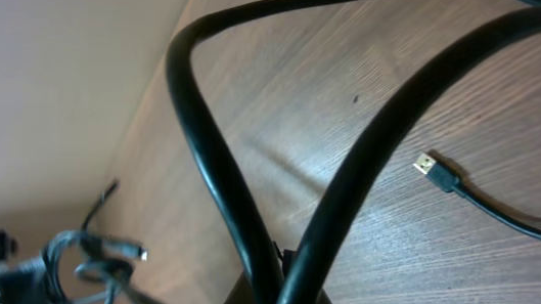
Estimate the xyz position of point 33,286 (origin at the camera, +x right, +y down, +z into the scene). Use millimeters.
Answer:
(-265, 150, 379)

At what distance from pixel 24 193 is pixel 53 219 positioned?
0.520 feet

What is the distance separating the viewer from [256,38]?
38.8 centimetres

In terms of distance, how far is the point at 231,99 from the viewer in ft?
1.43

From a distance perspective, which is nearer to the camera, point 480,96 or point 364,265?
point 480,96

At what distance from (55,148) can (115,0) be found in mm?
449

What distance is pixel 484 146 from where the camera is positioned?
207 millimetres

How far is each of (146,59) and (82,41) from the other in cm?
11.0

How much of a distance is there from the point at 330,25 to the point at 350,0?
0.095ft

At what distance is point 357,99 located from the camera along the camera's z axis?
0.923 ft

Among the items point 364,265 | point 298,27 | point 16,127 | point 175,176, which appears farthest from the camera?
point 16,127

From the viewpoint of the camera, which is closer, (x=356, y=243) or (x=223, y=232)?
(x=356, y=243)

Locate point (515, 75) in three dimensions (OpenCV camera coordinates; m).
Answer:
(0.147, -0.046, 0.191)

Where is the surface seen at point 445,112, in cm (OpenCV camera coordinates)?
(12.1, -2.8, 22.4)

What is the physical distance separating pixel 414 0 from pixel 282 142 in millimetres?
185

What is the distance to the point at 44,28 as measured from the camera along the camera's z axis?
19.21 inches

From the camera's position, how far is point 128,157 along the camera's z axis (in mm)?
797

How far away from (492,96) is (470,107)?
1.4 centimetres

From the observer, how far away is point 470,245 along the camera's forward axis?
21.6 centimetres

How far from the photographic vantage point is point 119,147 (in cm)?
85.5

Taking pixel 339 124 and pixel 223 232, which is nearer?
pixel 339 124

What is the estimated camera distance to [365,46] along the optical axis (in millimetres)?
272

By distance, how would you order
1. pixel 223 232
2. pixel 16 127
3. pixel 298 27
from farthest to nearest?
pixel 16 127 → pixel 223 232 → pixel 298 27
